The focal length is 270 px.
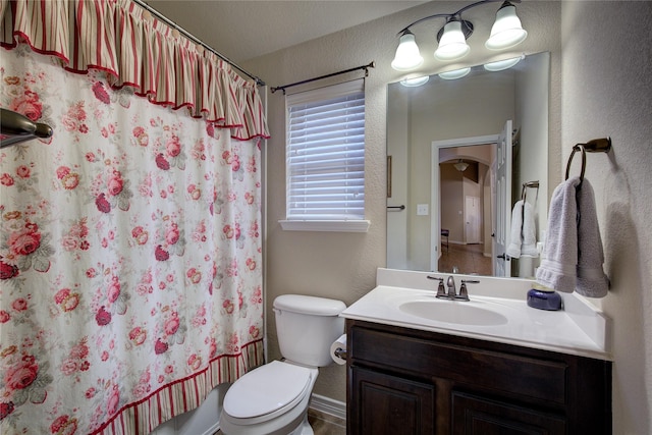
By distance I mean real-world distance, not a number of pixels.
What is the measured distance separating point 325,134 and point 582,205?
135 centimetres

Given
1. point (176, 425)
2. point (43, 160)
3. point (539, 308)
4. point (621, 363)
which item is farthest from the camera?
point (176, 425)

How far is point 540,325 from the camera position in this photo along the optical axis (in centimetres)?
103

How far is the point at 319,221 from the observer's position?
1.75 m

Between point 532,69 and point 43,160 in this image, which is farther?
point 532,69

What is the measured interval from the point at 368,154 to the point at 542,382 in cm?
128

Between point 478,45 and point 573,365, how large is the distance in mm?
1452

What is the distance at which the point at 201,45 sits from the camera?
58.0 inches

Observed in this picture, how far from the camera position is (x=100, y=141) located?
1.05 metres

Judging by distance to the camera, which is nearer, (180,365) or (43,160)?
(43,160)

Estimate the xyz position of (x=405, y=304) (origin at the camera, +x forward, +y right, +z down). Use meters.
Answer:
(1.33, 0.39, 0.42)

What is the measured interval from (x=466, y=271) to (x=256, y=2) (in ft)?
6.08

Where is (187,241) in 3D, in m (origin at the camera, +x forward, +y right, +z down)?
(1.39, -0.70, 0.12)

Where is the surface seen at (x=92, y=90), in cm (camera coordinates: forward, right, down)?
(103, -89, -48)

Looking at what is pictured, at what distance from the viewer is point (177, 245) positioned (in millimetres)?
1342

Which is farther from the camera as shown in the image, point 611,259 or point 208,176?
point 208,176

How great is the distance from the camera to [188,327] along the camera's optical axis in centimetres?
139

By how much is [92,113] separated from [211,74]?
66cm

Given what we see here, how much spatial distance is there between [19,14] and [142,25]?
43 cm

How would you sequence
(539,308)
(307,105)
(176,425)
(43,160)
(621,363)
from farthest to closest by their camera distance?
(307,105)
(176,425)
(539,308)
(43,160)
(621,363)

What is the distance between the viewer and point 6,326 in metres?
0.84

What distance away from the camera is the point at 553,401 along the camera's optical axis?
2.88 feet

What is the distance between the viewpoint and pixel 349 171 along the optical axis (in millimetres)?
1729
